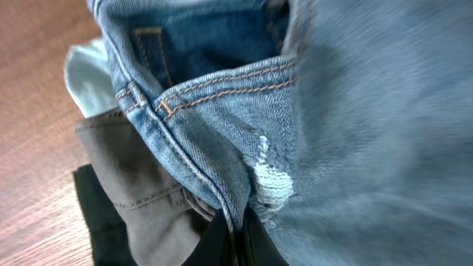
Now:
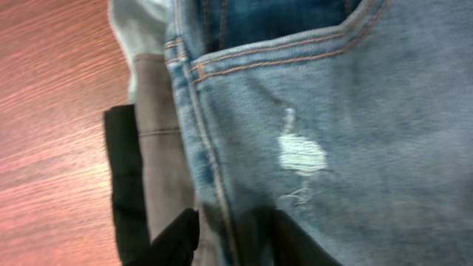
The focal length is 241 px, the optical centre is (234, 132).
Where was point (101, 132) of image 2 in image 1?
[76, 190]
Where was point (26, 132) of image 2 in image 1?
out of view
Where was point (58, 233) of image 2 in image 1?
out of view
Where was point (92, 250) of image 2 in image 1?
out of view
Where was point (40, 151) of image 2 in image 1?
[16, 220]
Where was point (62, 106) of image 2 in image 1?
[34, 171]
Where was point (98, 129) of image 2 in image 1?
[73, 188]
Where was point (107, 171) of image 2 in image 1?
[88, 228]
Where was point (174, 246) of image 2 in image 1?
on the gripper
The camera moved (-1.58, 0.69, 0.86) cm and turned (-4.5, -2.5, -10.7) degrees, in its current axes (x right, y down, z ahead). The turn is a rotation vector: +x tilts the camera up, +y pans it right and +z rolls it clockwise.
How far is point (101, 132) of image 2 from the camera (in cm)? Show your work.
Match in image 1: (76, 190)
Lens distortion: small
Without the rotation = (76, 190) rotated by (4.5, 2.5, 10.7) degrees = (86, 141)
Parallax in x = 86 - 101 = -15 px
Pixels from centre = 86 - 234 = -148 px
Depth = (focal length * move right - pixels from centre * move ahead) / parallax = (241 * (-1.58) - (-148) * 0.86) / (-15) = (-380.78 - (-127.28)) / (-15) = -253.5 / (-15) = 16.9 cm
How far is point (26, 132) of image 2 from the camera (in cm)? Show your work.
Match in image 1: out of view, so can't triangulate
Estimated depth ~ 17.5 cm
